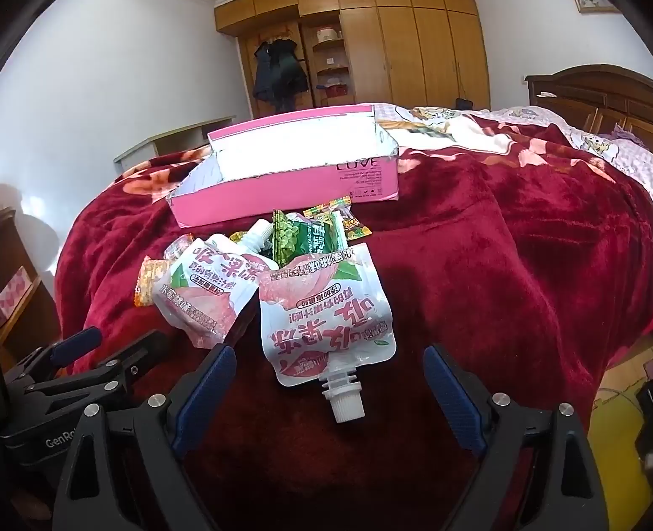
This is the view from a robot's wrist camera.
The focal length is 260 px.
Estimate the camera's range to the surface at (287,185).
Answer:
25.9 centimetres
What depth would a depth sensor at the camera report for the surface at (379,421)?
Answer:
11.5 centimetres
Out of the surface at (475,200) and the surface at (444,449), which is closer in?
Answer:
the surface at (444,449)
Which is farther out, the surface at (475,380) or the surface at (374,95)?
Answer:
the surface at (374,95)
